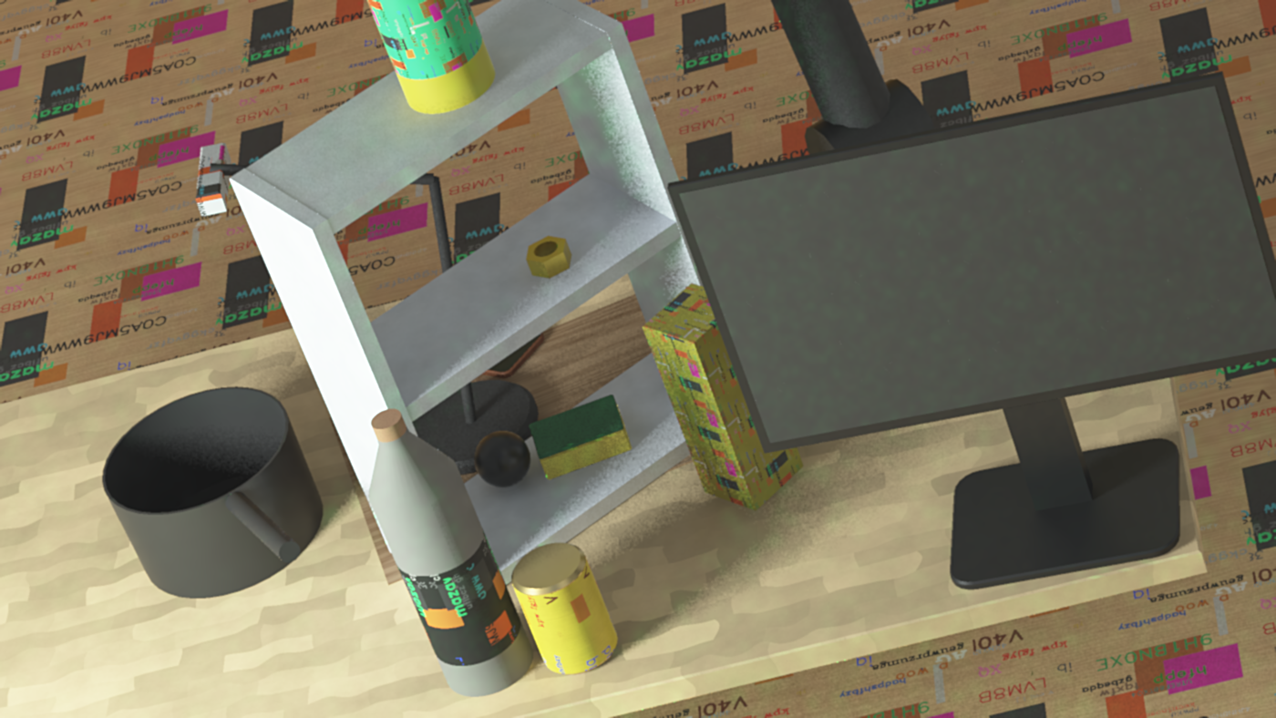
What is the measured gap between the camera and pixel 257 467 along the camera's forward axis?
199.56 inches

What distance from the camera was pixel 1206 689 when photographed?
5321mm

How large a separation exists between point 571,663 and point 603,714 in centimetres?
5.8

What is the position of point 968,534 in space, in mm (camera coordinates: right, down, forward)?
(313, 166, 4631)

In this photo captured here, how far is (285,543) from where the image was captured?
4.71 metres

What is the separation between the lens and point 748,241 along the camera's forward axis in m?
4.45

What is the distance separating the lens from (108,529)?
5080mm

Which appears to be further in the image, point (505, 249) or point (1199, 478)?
point (1199, 478)

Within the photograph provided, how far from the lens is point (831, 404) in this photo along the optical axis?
4.56 metres

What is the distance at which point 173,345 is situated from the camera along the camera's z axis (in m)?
6.47

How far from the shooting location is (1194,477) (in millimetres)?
5614

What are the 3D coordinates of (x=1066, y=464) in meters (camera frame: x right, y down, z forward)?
(0.402, 0.099, 4.591)

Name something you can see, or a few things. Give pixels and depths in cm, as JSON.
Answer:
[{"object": "pot", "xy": [213, 492], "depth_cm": 506.9}, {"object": "ball", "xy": [502, 458], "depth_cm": 485.7}]

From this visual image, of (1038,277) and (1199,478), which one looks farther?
(1199,478)

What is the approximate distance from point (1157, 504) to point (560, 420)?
2.136 ft

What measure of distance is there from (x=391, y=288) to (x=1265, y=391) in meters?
1.29

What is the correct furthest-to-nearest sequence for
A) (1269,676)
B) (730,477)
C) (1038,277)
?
(1269,676) → (730,477) → (1038,277)

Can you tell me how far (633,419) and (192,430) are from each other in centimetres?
47.1
